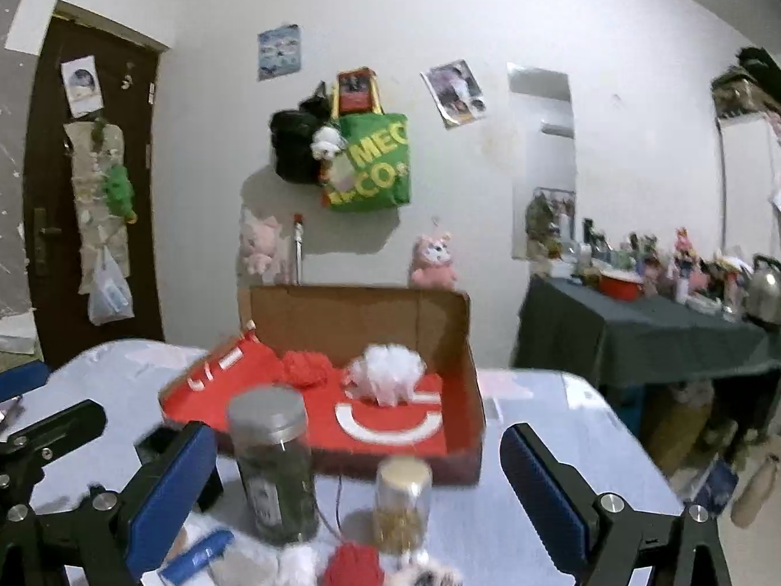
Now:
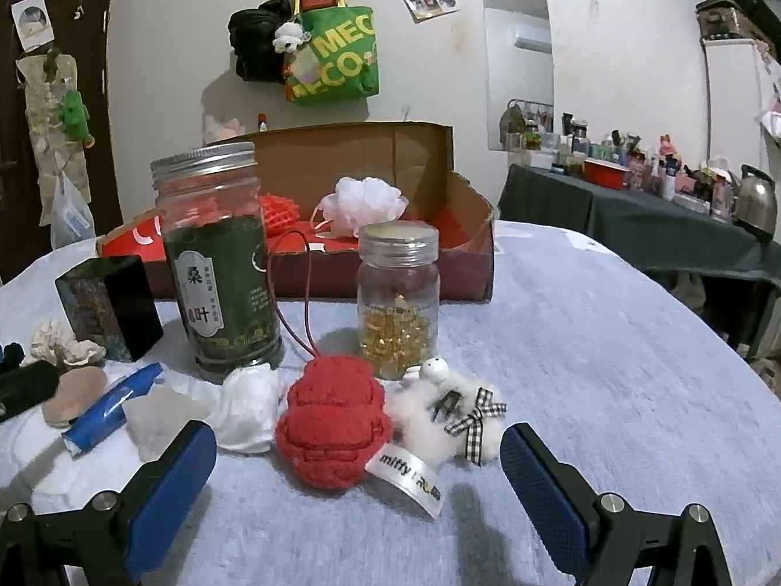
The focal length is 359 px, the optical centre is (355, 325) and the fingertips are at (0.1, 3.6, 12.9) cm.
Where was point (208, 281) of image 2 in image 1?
[272, 498]
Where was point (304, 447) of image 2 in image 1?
out of view
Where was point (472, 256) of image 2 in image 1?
[464, 461]
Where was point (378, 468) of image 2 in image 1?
out of view
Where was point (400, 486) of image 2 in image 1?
out of view
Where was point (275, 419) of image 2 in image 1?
out of view
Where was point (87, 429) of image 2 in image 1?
[180, 574]
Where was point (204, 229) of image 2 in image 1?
[270, 465]
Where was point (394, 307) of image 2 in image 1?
[397, 513]
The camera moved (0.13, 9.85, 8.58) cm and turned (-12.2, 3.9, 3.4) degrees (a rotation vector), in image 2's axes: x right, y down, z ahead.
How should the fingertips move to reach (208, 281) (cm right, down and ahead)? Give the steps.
Match in image 1: (272, 498)
Lens distortion: too large to triangulate
Depth ≈ 16.4 cm
Right of the camera ≈ -7.2 cm
Down from the camera ≈ -2.1 cm
Offset = (right, down, depth) - fingertips = (-7.2, -2.1, 16.4) - (0.1, 3.6, 12.9) = (-7.3, -5.7, 3.5) cm
If I closed now, would that point be between the fingertips? no
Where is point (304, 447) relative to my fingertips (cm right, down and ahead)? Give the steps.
Match in image 1: out of view, so can't triangulate
Depth ≈ 12.8 cm
Right of the camera ≈ -1.9 cm
Down from the camera ≈ 4.6 cm
Offset = (right, down, depth) - fingertips = (-1.9, 4.6, 12.8) - (0.1, 3.6, 12.9) = (-2.0, 1.0, -0.1) cm
If I closed now, would that point be between the fingertips? maybe
